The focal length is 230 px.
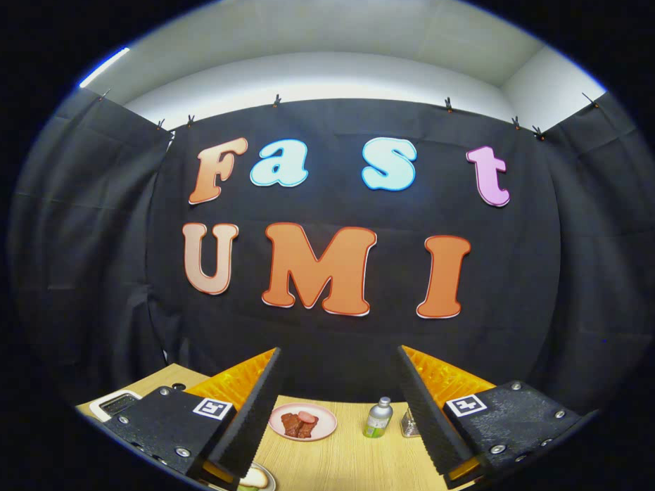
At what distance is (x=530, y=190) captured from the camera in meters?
0.638

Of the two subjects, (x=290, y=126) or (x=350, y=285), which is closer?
(x=350, y=285)

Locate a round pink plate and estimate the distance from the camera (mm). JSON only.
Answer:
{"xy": [316, 423], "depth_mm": 474}

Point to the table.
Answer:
(348,459)

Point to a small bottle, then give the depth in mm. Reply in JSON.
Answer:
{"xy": [378, 417], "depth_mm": 376}

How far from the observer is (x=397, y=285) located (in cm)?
71.2

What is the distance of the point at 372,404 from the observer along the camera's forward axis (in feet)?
1.963

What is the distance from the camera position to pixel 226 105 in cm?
94.4

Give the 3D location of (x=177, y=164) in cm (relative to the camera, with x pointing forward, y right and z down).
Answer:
(93.3, -77.2, -48.7)

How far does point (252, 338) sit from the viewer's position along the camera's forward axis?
31.22 inches

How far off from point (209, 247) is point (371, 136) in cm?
80.3

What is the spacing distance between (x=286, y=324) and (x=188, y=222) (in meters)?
0.660

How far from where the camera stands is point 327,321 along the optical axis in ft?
2.430

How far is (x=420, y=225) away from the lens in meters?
0.716

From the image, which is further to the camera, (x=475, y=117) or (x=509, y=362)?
(x=475, y=117)

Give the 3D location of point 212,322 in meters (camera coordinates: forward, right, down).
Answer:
(0.838, -0.493, 0.363)

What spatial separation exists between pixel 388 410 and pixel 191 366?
102.9 centimetres

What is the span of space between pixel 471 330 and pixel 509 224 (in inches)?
18.55

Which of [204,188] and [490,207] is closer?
[490,207]

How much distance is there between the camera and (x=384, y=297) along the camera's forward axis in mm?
716
